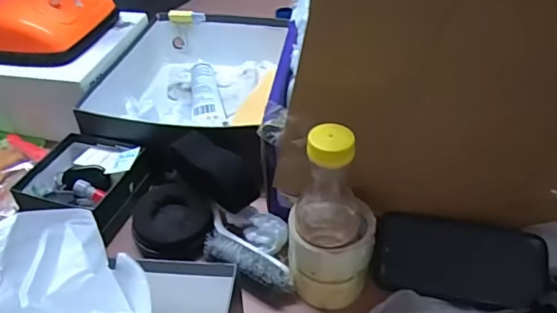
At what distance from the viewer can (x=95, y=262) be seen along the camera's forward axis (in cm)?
41.3

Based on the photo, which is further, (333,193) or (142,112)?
(142,112)

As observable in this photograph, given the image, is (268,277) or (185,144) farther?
(185,144)

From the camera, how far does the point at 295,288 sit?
51.9 centimetres

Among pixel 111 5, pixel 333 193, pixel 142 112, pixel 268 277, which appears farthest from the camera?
pixel 111 5

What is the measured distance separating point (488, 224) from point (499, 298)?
80mm

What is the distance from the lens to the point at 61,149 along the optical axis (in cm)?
65.1

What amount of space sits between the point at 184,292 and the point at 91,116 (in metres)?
0.28

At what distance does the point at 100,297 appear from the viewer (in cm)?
40.6

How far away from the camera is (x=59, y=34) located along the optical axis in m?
0.70

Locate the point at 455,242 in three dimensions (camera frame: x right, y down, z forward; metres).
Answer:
(0.187, 0.091, 0.522)

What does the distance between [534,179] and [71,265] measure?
17.62 inches

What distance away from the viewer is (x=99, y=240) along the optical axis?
440 mm

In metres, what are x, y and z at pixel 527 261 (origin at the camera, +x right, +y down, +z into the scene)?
(0.249, 0.105, 0.494)

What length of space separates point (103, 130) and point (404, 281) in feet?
1.40

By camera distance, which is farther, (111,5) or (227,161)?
(111,5)

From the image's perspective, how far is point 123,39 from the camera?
0.77 metres

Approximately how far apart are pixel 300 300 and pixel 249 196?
0.407 ft

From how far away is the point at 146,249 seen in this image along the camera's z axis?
1.818ft

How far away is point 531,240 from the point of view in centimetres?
50.1

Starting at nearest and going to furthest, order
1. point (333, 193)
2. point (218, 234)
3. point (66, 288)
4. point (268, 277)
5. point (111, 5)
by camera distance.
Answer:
point (66, 288) < point (333, 193) < point (268, 277) < point (218, 234) < point (111, 5)

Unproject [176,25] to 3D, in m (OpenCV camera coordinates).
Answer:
(-0.179, -0.230, 0.867)

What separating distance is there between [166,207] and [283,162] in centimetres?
15.8
